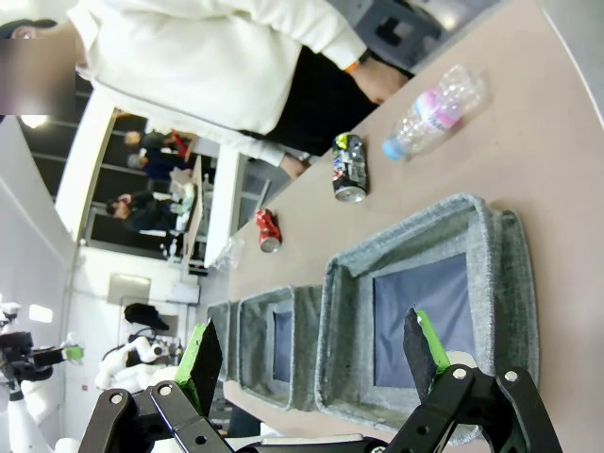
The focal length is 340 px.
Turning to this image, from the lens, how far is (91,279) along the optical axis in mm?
4611

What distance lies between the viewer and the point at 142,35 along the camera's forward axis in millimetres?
539

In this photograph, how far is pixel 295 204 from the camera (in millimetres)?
815

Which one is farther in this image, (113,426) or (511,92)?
(511,92)

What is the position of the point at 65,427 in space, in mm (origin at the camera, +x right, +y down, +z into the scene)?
(-3518, 2852, 3734)

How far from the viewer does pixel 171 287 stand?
17.146 ft

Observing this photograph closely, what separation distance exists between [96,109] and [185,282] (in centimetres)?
307.7

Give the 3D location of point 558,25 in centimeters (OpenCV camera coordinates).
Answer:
(28.9, -23.7, 25.1)

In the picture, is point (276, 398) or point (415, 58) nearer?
point (276, 398)

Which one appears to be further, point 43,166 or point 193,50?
point 43,166

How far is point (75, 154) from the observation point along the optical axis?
166.17 inches

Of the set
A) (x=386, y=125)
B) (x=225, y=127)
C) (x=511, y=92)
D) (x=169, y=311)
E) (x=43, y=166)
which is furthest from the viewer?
(x=169, y=311)

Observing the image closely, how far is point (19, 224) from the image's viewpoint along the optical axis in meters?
2.647

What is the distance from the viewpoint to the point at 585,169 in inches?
9.31

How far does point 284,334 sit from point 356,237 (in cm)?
29.9

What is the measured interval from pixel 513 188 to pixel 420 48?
1407mm

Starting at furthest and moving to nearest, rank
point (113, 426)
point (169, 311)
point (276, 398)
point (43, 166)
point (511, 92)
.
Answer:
point (169, 311) → point (43, 166) → point (276, 398) → point (511, 92) → point (113, 426)

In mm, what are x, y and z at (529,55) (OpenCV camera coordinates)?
(265, -209, 293)

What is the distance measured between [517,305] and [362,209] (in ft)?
1.055

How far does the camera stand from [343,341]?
48.8 centimetres

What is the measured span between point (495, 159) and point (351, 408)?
1.187 ft

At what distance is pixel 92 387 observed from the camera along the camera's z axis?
13.790 feet

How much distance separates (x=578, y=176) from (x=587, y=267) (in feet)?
0.281
